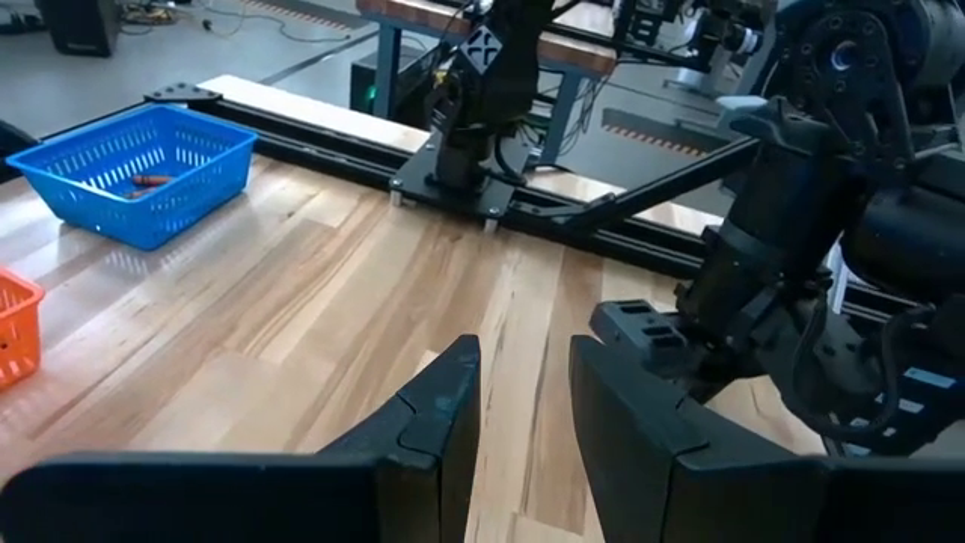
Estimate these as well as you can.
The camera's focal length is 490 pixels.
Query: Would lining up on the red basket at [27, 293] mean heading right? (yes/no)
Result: No.
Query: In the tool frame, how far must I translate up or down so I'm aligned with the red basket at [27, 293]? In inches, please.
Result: Down 2 in.
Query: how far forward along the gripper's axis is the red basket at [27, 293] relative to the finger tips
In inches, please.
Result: 6 in.
